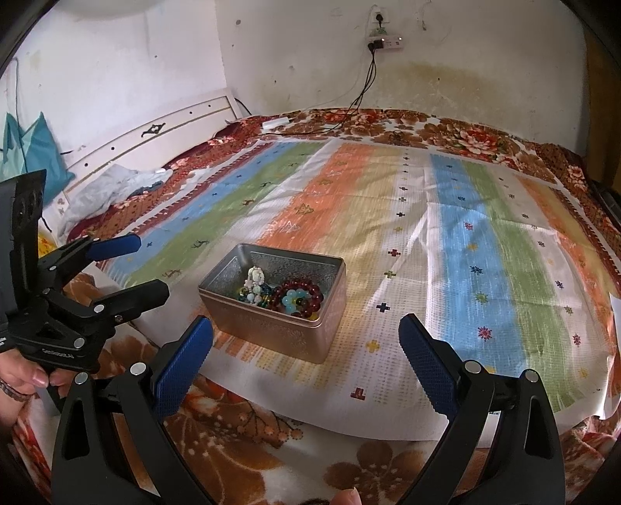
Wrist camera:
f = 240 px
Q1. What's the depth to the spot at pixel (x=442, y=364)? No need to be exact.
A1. 7 centimetres

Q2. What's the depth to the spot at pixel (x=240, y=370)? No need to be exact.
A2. 23 centimetres

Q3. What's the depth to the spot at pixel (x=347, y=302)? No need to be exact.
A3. 29 centimetres

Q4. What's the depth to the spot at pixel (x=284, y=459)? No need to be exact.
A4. 16 centimetres

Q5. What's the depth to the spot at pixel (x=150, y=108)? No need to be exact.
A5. 81 centimetres

